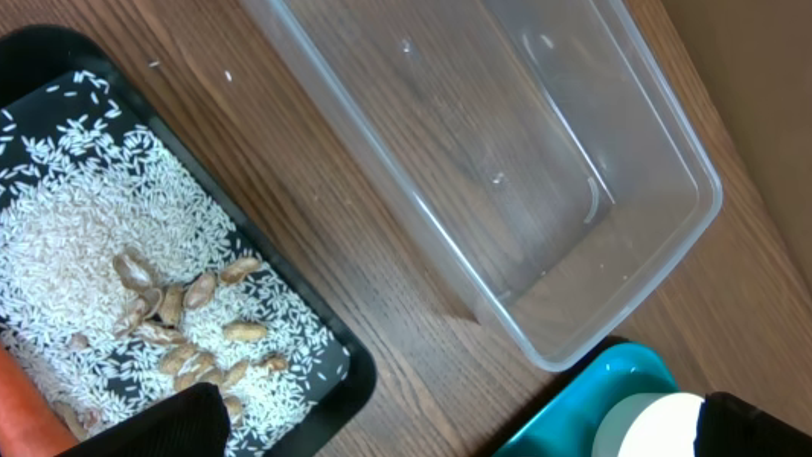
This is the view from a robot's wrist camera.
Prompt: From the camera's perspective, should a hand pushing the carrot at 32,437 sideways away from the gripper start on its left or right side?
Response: Right

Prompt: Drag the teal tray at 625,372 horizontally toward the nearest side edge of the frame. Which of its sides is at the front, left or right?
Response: Right

